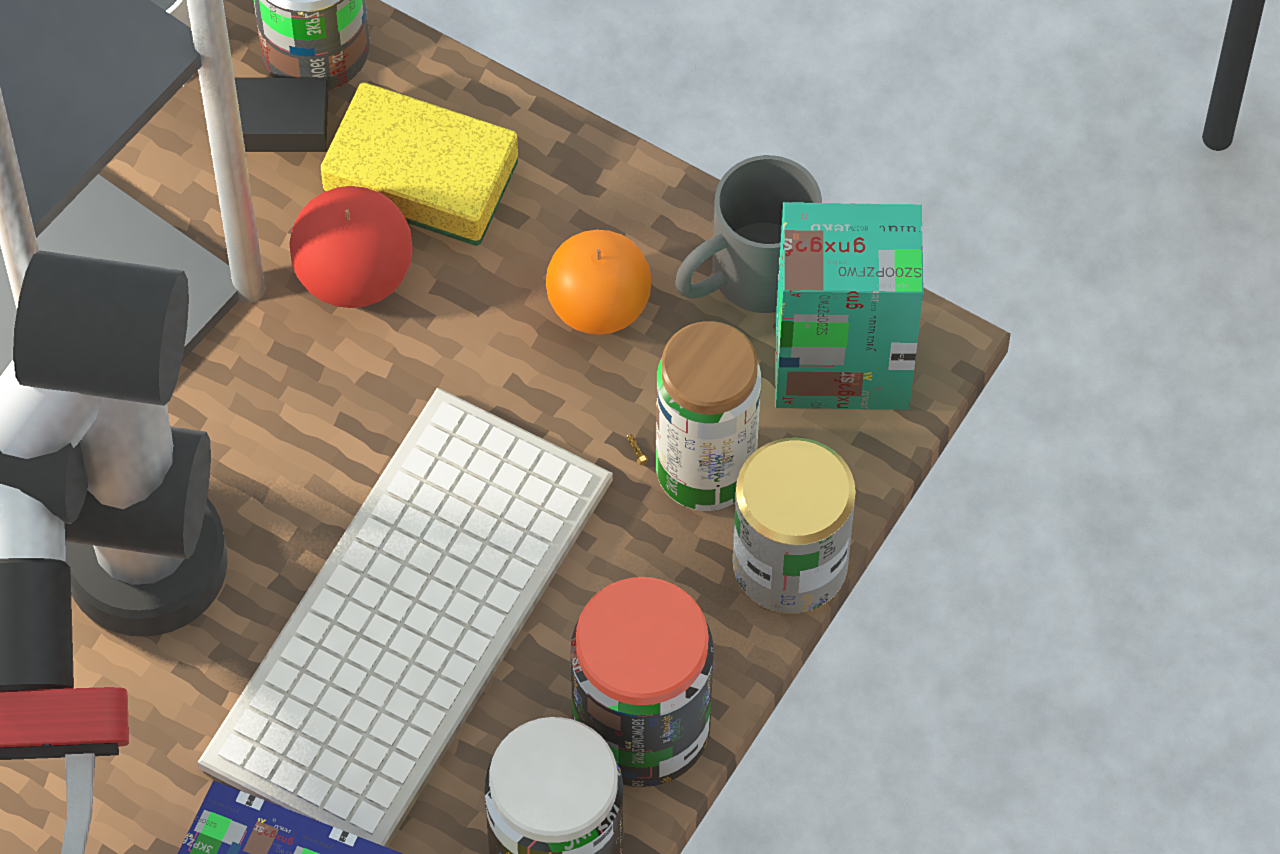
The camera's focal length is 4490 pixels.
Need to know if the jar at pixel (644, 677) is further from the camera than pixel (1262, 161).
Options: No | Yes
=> No
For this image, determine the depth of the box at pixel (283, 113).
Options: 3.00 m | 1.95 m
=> 3.00 m
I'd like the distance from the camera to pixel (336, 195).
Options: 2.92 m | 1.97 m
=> 2.92 m
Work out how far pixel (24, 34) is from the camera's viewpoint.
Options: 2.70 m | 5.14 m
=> 2.70 m
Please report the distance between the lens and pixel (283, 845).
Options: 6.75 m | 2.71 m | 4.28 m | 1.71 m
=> 2.71 m
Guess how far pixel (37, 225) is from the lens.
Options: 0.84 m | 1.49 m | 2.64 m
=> 2.64 m
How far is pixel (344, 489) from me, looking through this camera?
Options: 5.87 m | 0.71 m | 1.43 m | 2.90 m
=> 2.90 m
